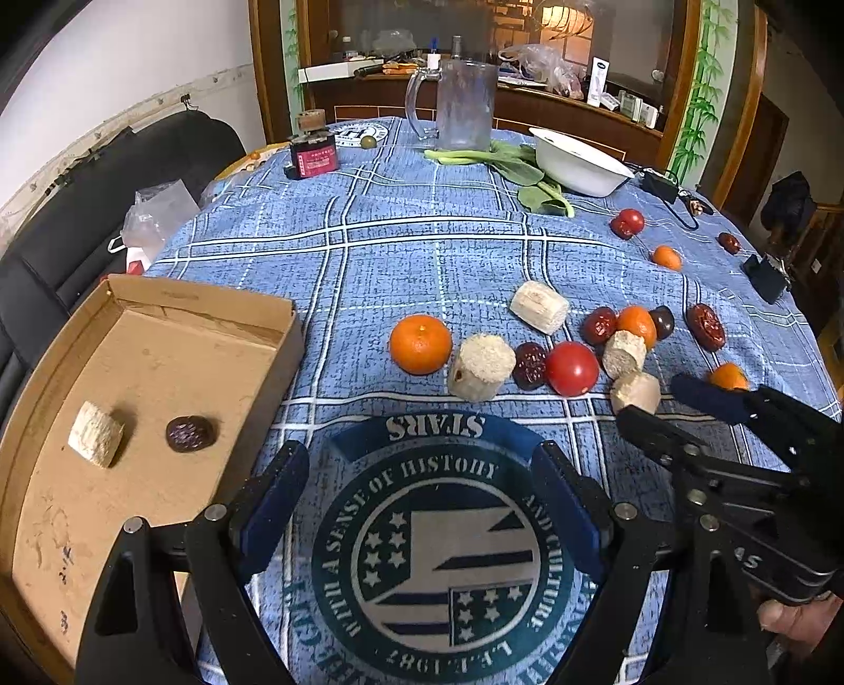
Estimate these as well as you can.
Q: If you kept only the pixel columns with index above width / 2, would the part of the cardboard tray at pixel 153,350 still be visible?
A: no
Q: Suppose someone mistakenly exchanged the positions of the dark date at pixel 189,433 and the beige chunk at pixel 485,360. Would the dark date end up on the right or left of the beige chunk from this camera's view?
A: right
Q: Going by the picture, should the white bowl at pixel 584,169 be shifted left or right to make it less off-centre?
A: left
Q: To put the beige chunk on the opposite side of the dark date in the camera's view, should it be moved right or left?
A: left
